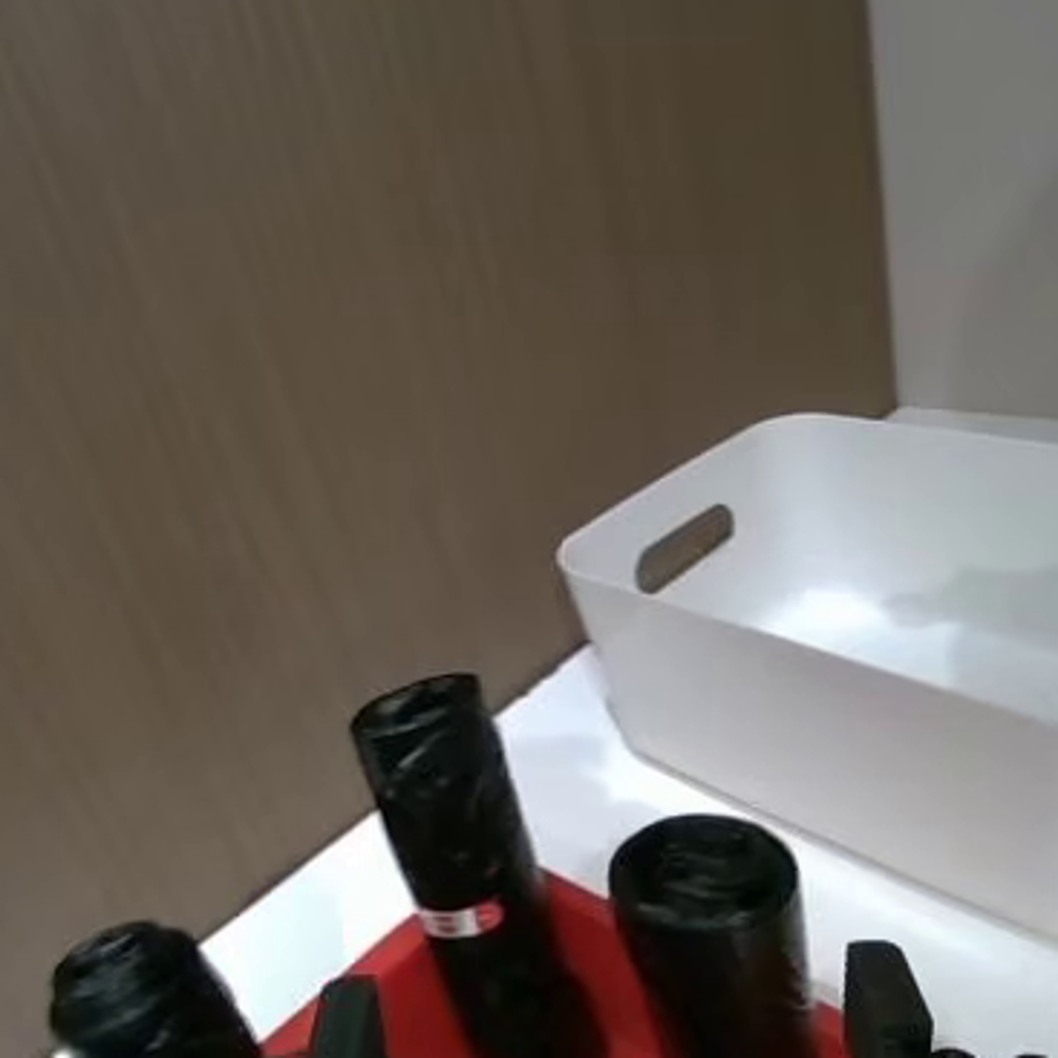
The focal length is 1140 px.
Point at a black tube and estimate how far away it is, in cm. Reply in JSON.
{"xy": [707, 886], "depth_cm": 27.6}
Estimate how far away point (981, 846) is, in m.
0.43
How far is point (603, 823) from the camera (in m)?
0.56
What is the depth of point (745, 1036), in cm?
28.0
